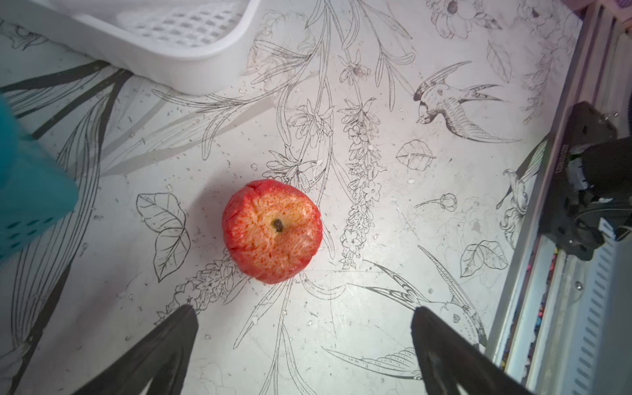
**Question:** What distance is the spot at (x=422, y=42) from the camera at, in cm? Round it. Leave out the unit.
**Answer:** 27

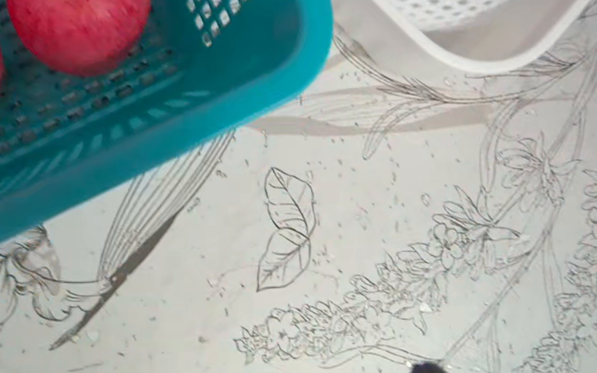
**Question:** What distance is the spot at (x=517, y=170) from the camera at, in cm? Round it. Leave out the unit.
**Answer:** 33

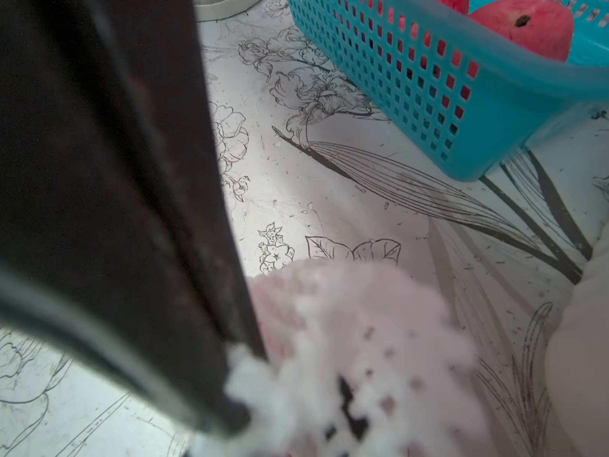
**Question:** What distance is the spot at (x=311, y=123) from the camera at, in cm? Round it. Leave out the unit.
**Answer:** 24

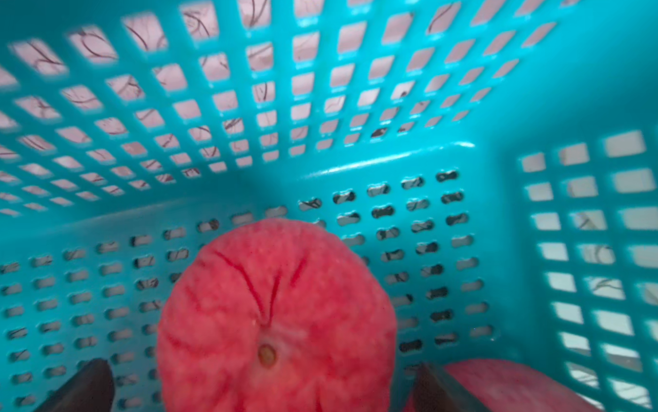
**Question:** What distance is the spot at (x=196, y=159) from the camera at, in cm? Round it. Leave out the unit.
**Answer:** 11

